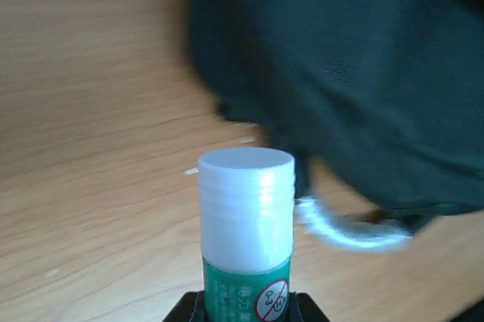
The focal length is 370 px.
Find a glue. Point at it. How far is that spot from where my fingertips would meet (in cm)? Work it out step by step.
Where the fingertips would meet: at (247, 314), depth ≈ 9.5 cm
Glue: at (245, 183), depth ≈ 6.9 cm
Ahead = object depth - fingertip depth = 6.9 - 9.5 = -2.6 cm
Right of the fingertips ≈ -0.1 cm
Down from the fingertips ≈ -3.4 cm
Straight-line distance = √(ahead² + right² + down²) = √((-2.6)² + (-0.1)² + (-3.4)²) = 4.3 cm
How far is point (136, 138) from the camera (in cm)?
21.2
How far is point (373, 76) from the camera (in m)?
0.184
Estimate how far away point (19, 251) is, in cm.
18.6
